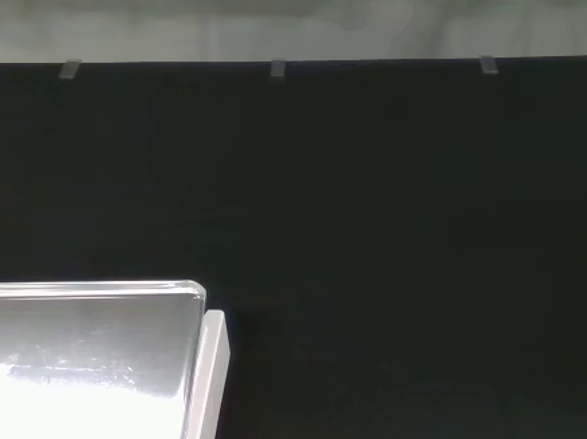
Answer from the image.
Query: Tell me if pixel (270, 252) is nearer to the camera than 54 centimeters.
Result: no
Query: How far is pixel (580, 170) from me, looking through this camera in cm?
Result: 86.3 centimeters
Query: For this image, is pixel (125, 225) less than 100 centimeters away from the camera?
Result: yes
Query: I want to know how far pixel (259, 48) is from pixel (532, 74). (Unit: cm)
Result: 41.3 centimeters
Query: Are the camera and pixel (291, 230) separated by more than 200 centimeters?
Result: no
